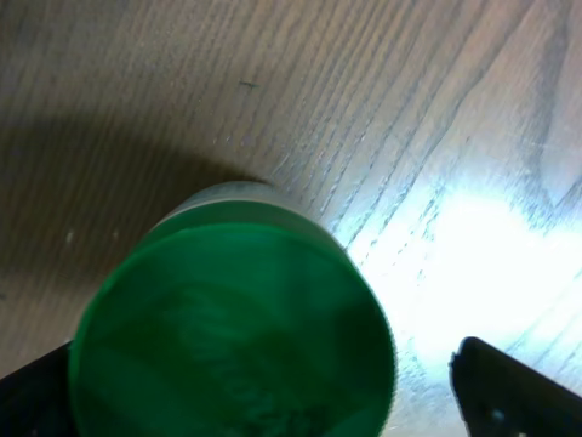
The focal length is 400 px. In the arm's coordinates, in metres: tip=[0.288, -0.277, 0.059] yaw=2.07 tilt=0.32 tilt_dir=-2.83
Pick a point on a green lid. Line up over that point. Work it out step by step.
Green lid: at (232, 345)
Going straight down, the gripper lands at: (270, 358)
Error right in the picture ≈ -0.009 m
Error up in the picture ≈ 0.011 m
Picture right, in the arm's axes = (cos(yaw), sin(yaw)) = (cos(2.07), sin(2.07)) = (-0.479, 0.878)
Picture up, in the arm's axes = (-sin(yaw), cos(yaw)) = (-0.878, -0.479)
Move = error right * picture right + error up * picture up = -0.009 * (-0.479, 0.878) + 0.011 * (-0.878, -0.479) = (-0.005, -0.013) m
New position = tip + move = (0.288, -0.277) + (-0.005, -0.013) = (0.283, -0.290) m
Length of the move = sqrt((-0.005)^2 + (-0.013)^2) = 0.014 m
Lined up before moving (within 0.02 m)? 0.014 < 0.02, so yes
